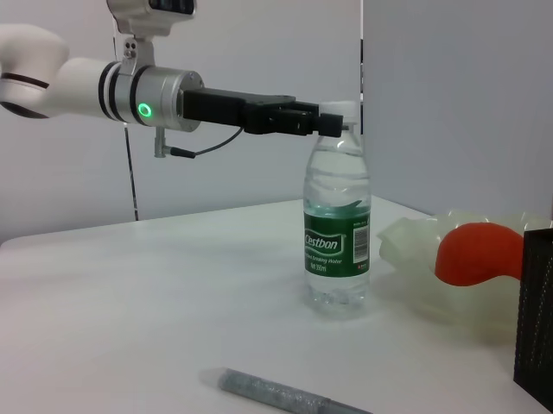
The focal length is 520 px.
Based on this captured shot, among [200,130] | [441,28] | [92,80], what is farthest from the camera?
[200,130]

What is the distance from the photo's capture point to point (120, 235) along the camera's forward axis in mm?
760

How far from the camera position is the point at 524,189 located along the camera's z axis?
62.6 cm

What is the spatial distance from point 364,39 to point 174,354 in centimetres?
65.7

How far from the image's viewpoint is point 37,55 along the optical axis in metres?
0.495

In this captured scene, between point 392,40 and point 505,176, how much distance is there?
0.299 meters

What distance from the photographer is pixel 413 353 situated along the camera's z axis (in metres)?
0.412

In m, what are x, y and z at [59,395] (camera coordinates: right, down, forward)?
(-0.158, 0.133, 0.374)

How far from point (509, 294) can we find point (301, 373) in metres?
0.170

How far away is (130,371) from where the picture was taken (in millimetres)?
402

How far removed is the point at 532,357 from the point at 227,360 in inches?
8.52

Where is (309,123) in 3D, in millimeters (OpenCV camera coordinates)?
(23, -72, 446)

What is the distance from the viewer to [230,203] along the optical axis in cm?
90.3

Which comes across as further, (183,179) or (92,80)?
(183,179)

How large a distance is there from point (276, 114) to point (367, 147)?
0.511 meters

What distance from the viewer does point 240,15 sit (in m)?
0.826

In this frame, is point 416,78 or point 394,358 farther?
point 416,78

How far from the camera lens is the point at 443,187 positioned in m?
0.757

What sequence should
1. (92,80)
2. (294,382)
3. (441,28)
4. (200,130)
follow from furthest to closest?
(200,130)
(441,28)
(92,80)
(294,382)

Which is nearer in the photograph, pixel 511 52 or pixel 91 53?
pixel 511 52

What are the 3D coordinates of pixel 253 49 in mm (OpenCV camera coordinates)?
(-46, -256, 846)

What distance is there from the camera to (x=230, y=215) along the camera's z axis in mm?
837

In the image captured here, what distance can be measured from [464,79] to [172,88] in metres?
0.405
